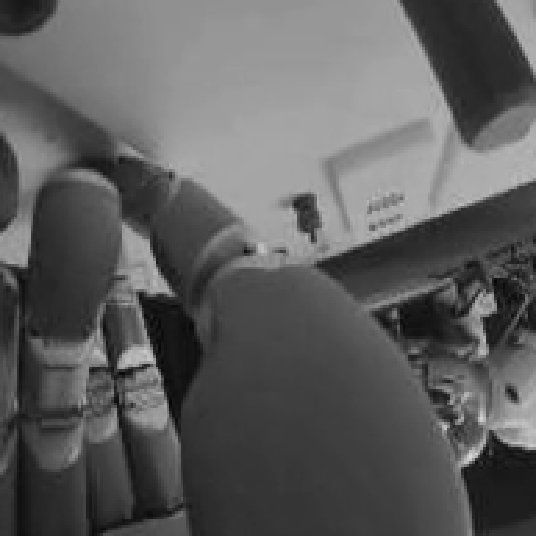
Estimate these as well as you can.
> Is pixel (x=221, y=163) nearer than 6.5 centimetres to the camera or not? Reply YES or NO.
NO
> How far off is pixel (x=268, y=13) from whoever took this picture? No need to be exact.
about 7 centimetres
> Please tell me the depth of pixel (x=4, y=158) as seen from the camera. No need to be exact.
about 8 centimetres
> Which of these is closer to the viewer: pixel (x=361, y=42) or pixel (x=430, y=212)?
pixel (x=361, y=42)
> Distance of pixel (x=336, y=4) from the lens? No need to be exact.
about 7 centimetres
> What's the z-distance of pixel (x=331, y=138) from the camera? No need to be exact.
about 14 centimetres
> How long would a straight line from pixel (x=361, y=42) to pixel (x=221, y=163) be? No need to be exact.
about 7 centimetres
